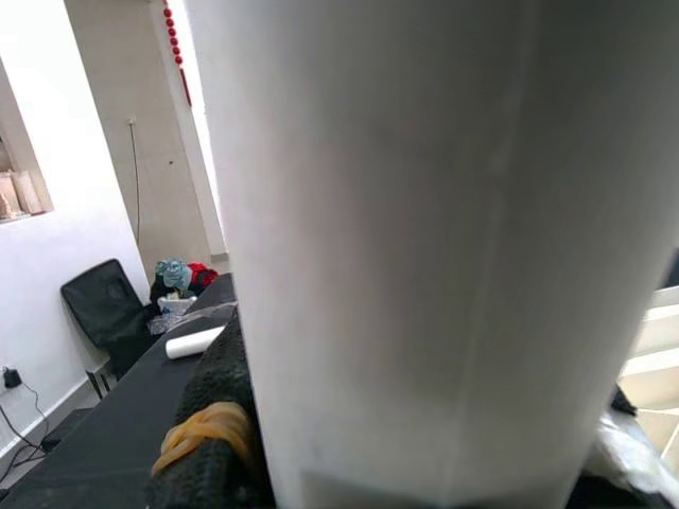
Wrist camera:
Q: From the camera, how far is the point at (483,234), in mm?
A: 43 millimeters
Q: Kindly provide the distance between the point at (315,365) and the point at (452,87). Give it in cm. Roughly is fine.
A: 3 centimeters
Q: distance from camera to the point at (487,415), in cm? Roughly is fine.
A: 5 centimeters
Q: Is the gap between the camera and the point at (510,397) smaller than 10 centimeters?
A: yes
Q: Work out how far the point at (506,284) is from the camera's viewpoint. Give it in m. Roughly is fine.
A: 0.04 meters
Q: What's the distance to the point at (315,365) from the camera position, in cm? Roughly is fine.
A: 5 centimeters
